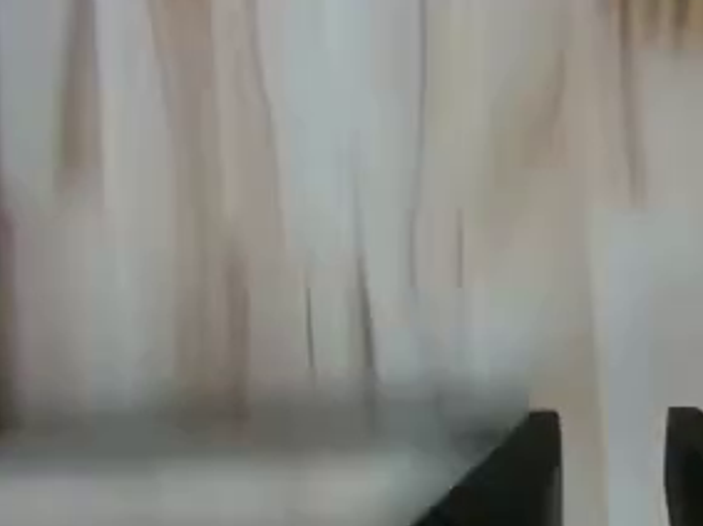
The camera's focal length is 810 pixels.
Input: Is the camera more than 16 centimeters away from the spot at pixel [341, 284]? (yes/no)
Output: yes
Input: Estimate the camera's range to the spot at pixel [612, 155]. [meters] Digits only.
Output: 0.263
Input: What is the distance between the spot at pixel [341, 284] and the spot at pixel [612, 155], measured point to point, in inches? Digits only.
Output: 4.1
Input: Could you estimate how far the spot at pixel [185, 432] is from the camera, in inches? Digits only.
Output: 12.1
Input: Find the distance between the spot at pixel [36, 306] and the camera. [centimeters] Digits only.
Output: 33.1
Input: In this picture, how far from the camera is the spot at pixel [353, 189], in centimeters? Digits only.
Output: 29.3
